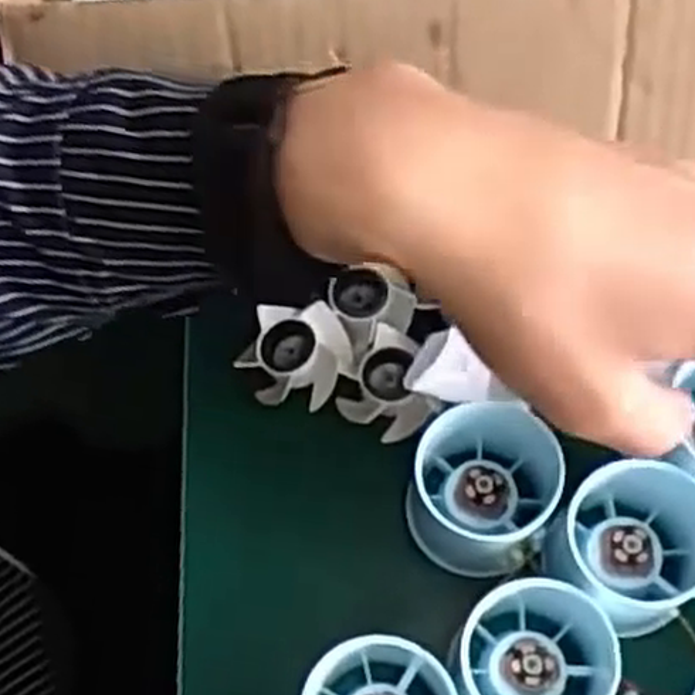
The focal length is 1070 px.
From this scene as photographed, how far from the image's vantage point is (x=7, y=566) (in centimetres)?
56.8

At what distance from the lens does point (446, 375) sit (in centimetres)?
40.7

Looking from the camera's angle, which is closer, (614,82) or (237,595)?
(614,82)

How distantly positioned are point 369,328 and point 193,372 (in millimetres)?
75

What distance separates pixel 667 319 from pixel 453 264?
6.1 centimetres

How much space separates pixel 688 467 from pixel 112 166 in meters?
0.216

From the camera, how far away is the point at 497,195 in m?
0.275

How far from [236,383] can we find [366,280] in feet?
0.226

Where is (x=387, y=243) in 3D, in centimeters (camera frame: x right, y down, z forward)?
(1.0, -2.6, 27.0)

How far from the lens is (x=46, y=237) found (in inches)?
12.44

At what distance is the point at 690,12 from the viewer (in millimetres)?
372

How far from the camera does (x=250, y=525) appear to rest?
445 mm

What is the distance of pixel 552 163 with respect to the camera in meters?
0.285

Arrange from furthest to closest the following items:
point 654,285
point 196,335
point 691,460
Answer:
point 196,335 > point 691,460 > point 654,285

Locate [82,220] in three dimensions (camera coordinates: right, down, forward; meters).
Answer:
(-0.077, -0.037, 0.312)

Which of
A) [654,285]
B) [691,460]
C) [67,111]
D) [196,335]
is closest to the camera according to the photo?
[654,285]

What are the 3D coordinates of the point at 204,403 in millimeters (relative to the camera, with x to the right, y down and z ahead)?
(-59, 23, 440)

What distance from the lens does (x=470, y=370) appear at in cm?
40.9

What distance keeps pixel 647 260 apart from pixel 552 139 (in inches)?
1.63

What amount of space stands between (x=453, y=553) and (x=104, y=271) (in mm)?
164

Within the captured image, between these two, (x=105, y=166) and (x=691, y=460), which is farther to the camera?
(x=691, y=460)

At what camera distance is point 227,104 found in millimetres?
291

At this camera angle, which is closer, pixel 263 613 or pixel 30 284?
pixel 30 284
